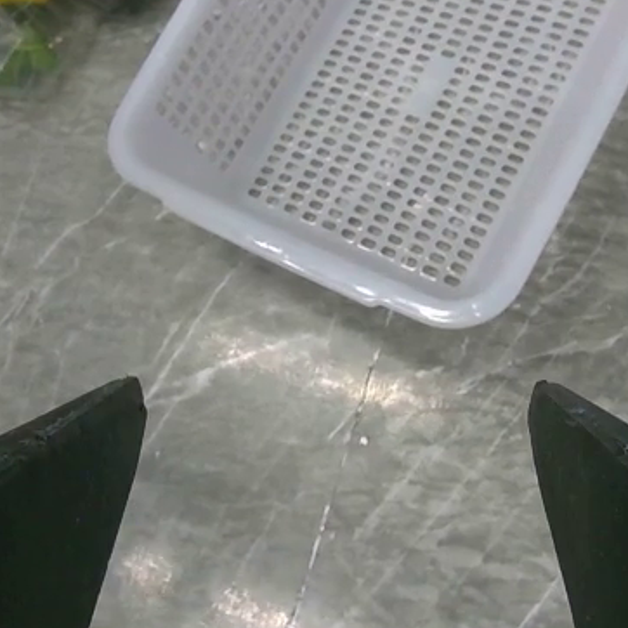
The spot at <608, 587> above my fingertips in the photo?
no
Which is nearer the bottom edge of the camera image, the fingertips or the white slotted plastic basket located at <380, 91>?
the fingertips
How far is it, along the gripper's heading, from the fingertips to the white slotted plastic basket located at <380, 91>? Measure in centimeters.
36.5 cm
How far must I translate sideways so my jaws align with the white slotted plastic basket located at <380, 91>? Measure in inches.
right: 0.8 in
